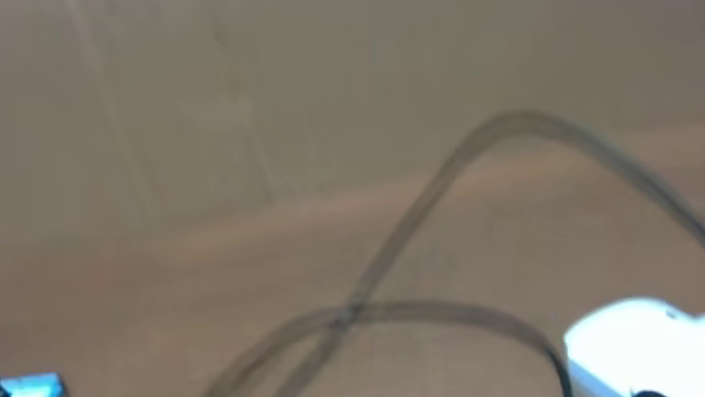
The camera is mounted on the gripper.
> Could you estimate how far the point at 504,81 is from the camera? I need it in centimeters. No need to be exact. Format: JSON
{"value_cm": 59}
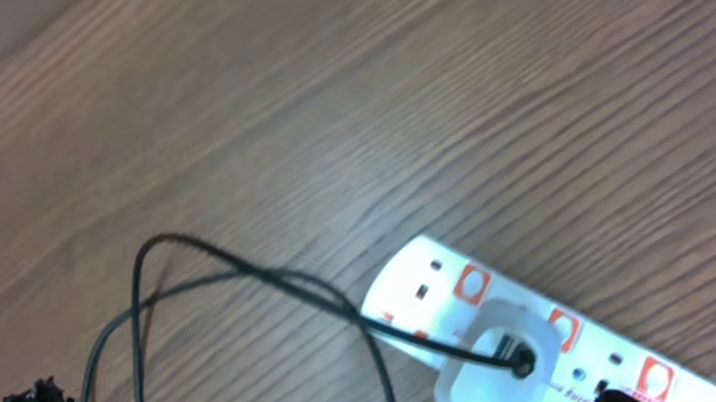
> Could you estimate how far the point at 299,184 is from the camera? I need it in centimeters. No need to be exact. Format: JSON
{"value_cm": 35}
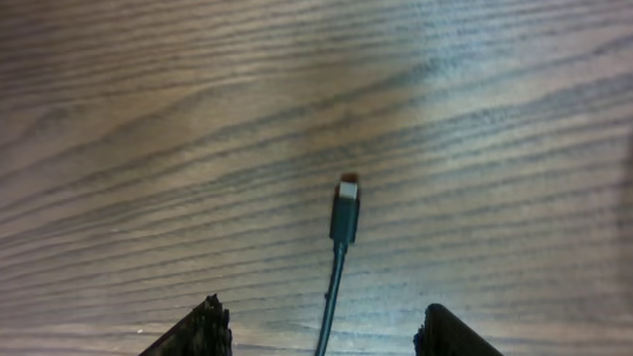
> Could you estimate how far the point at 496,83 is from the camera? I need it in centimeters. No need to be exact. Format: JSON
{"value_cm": 15}
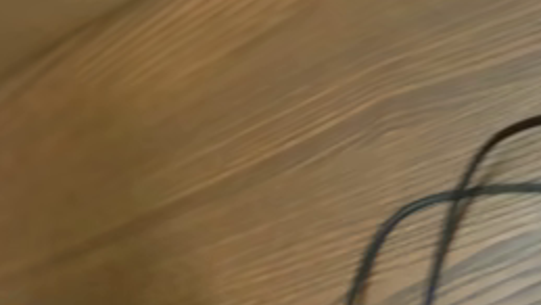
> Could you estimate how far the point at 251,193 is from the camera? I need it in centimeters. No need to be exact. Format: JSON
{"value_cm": 44}
